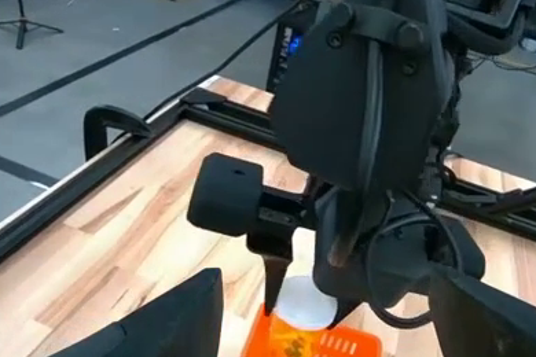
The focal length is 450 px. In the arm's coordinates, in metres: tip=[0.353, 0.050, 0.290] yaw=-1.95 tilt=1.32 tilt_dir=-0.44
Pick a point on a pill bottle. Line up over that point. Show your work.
Pill bottle: pixel (304, 313)
Spot straight below the gripper: below the image
Error right in the image ~ 0.031 m
Error up in the image ~ 0.130 m
Image right, in the arm's axes = (cos(yaw), sin(yaw)) = (cos(-1.95), sin(-1.95)) = (-0.370, -0.929)
Image up, in the arm's axes = (-sin(yaw), cos(yaw)) = (0.929, -0.370)
Move = error right * image right + error up * image up = 0.031 * (-0.370, -0.929) + 0.130 * (0.929, -0.370) = (0.109, -0.077) m
Goal = tip + move = (0.353, 0.050) + (0.109, -0.077) = (0.462, -0.027) m
Length of the move = sqrt(0.109**2 + (-0.077)**2) = 0.133 m
Lined up already (within 0.02 m)? 0.133 >= 0.02, so no
